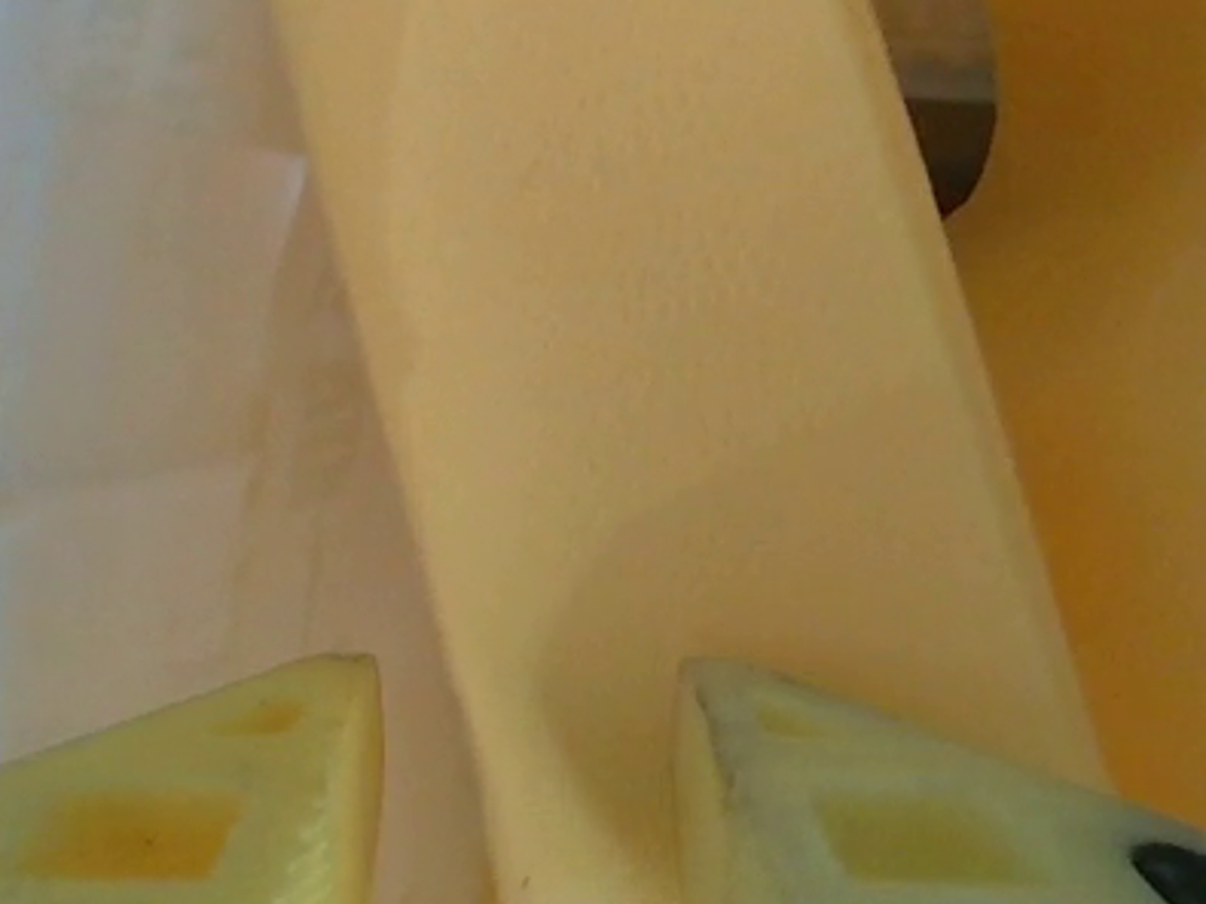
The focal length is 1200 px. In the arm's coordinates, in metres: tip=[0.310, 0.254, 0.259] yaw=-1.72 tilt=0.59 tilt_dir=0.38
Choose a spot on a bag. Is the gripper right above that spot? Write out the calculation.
Bag: pixel (123, 258)
Where the gripper would land: (559, 685)
Offset right in the image ~ -0.043 m
Offset up in the image ~ 0.037 m
Image right, in the arm's axes = (cos(yaw), sin(yaw)) = (cos(-1.72), sin(-1.72)) = (-0.149, -0.989)
Image up, in the arm's axes = (-sin(yaw), cos(yaw)) = (0.989, -0.149)
Move = offset right * image right + offset up * image up = -0.043 * (-0.149, -0.989) + 0.037 * (0.989, -0.149) = (0.043, 0.037) m
New position = tip + move = (0.310, 0.254) + (0.043, 0.037) = (0.353, 0.291) m
Distance to move = sqrt(0.043**2 + 0.037**2) = 0.057 m
Lined up (within 0.02 m)? 0.057 >= 0.02, so no
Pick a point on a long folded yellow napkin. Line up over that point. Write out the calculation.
Long folded yellow napkin: pixel (609, 230)
Where the gripper would land: (559, 685)
Offset right in the image ~ 0.005 m
Offset up in the image ~ 0.038 m
Image right, in the arm's axes = (cos(yaw), sin(yaw)) = (cos(-1.72), sin(-1.72)) = (-0.149, -0.989)
Image up, in the arm's axes = (-sin(yaw), cos(yaw)) = (0.989, -0.149)
Move = offset right * image right + offset up * image up = 0.005 * (-0.149, -0.989) + 0.038 * (0.989, -0.149) = (0.037, -0.011) m
New position = tip + move = (0.310, 0.254) + (0.037, -0.011) = (0.347, 0.243) m
Distance to move = sqrt(0.037**2 + (-0.011)**2) = 0.039 m
Lined up to begin with (within 0.02 m)? 0.039 >= 0.02, so no
